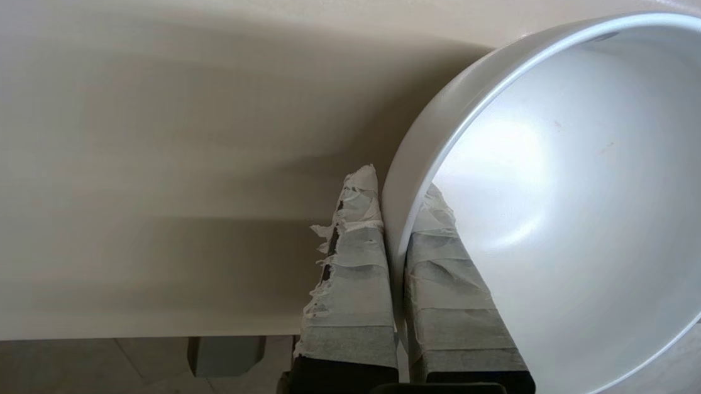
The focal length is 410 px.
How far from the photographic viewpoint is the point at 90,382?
129.2cm

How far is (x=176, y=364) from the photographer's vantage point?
1.34 m

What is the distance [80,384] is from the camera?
128.6 centimetres

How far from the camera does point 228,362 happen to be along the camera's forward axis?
1058 mm

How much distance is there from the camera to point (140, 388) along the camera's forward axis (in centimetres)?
135.0

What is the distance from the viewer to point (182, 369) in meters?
1.36

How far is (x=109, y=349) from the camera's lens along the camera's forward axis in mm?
1258

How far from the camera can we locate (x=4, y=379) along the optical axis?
47.75 inches

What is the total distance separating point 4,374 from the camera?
47.50 inches
